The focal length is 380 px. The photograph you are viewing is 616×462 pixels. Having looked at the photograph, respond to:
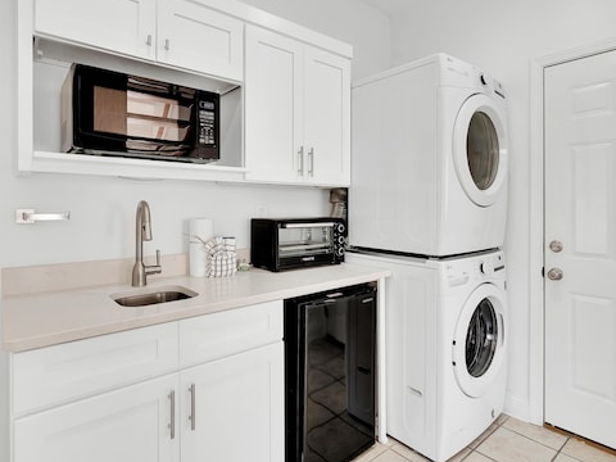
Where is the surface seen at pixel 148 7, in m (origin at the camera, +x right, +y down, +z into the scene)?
(-0.64, -0.91, 1.55)

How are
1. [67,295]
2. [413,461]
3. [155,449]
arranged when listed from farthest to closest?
[413,461] → [67,295] → [155,449]

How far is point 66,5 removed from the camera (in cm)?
139

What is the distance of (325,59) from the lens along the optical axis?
2.13 metres

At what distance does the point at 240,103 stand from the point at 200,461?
1545mm

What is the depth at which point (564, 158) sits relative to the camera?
6.57 ft

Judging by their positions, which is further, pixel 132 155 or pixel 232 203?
pixel 232 203

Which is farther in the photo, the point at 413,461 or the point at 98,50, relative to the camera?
the point at 413,461

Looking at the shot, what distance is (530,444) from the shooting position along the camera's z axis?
1.99 meters

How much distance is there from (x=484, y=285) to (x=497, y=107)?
102 centimetres

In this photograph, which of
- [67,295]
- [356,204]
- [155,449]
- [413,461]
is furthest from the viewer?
[356,204]

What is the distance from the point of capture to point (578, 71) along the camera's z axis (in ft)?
6.29

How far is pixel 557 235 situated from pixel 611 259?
284 millimetres

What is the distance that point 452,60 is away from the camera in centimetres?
181

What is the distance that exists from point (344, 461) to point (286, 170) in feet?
4.90

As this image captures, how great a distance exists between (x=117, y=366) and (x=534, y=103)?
7.92 ft

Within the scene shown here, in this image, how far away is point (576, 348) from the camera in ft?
6.58

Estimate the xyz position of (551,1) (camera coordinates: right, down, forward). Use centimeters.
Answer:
(140, -132, 200)

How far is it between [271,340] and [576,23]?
90.5 inches

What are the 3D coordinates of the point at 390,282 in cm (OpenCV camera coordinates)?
(47, 29, 207)

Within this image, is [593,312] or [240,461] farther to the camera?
[593,312]

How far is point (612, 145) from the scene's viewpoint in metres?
1.82

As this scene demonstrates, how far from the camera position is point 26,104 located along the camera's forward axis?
136cm
